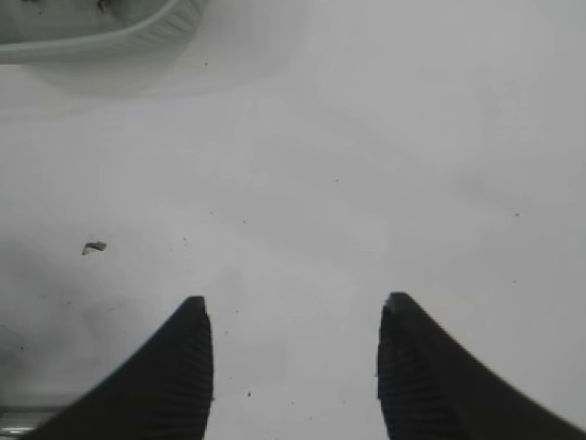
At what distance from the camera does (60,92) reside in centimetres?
28.1

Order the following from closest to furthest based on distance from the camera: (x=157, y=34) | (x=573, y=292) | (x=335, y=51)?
(x=157, y=34)
(x=335, y=51)
(x=573, y=292)

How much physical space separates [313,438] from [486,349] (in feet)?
0.367

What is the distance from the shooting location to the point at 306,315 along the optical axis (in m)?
0.300

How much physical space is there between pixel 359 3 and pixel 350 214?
0.112 m

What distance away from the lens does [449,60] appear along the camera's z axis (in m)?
0.278

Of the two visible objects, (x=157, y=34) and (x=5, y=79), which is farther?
(x=5, y=79)

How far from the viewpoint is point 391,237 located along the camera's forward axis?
29.3 cm

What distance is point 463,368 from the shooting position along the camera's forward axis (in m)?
0.086

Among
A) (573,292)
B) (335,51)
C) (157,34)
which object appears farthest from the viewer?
(573,292)

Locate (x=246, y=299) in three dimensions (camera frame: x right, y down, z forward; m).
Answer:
(-0.027, 0.045, 0.298)

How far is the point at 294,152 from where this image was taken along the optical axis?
28.6 centimetres

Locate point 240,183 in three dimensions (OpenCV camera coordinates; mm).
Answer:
(-29, -20, 288)

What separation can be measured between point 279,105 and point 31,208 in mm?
147

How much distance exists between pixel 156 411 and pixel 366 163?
0.225 m

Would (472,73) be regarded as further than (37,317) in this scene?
No

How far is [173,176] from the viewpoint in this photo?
28.8 cm

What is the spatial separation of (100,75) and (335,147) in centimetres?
13.2

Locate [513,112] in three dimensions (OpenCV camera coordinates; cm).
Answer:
(12.0, -5.8, 28.3)

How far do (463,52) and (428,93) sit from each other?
0.028 meters

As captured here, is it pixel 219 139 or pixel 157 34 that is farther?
pixel 219 139

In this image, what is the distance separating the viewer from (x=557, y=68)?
10.97 inches

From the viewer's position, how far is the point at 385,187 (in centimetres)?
28.9
